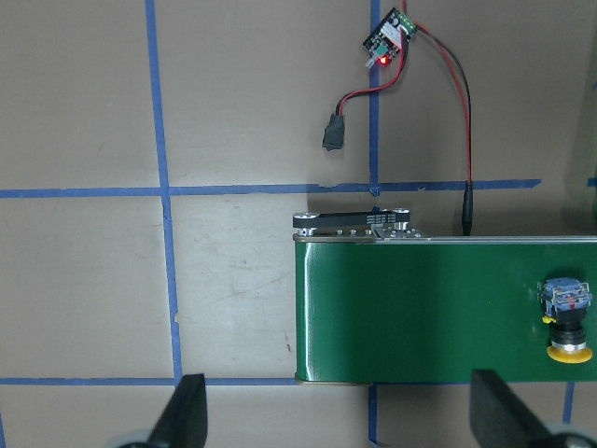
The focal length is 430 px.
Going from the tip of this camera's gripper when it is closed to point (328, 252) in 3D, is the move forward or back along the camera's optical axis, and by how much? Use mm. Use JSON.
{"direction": "forward", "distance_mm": 270}

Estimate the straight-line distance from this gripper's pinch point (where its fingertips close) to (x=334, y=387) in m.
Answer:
0.40

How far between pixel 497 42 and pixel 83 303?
0.56 m

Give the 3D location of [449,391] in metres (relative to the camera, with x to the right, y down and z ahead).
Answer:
(0.182, 0.204, 0.531)

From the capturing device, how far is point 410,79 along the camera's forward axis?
468 mm

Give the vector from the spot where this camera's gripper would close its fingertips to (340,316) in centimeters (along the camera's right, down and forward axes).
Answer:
(2.8, 3.6, 28.1)

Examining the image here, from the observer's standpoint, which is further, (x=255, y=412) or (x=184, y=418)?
(x=255, y=412)

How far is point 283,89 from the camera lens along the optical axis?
1.556 feet

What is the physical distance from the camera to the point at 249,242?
50.6 centimetres

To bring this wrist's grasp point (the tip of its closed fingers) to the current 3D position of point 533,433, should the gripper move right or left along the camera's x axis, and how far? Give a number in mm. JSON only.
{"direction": "right", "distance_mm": 46}

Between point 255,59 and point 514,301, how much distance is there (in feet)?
1.21

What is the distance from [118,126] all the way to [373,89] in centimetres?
28.8

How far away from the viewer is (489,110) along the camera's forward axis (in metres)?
0.47

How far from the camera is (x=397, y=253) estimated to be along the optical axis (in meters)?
0.43

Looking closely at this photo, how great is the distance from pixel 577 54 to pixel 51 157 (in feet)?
1.94

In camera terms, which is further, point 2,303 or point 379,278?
point 2,303

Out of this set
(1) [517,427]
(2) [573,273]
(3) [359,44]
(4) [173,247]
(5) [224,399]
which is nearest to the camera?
(1) [517,427]

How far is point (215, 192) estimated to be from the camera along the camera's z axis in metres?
0.50

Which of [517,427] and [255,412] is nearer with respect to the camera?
[517,427]

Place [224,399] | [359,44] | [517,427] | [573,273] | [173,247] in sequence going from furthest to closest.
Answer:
[224,399] > [173,247] > [359,44] > [573,273] > [517,427]

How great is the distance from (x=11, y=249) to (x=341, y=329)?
40.3 cm

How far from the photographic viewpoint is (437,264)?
0.43 m

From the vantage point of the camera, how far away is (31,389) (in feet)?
1.80

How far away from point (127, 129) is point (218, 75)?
0.12 meters

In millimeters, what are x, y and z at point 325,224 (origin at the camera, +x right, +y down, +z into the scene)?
(24, -1, 431)

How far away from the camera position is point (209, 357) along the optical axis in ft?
1.75

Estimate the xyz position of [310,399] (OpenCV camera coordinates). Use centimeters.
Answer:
(1.1, 21.7, 53.9)
